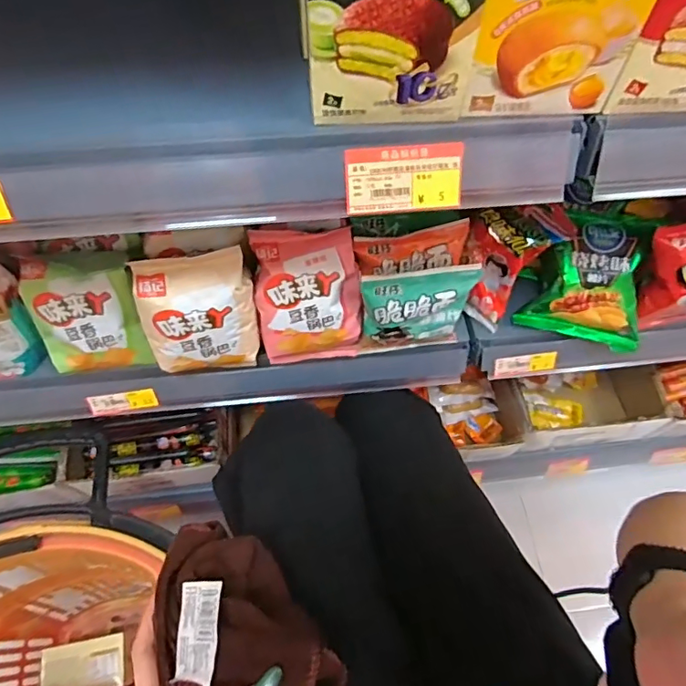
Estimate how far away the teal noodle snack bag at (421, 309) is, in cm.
48.0
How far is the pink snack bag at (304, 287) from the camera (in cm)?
47.7
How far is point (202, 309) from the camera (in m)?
0.43
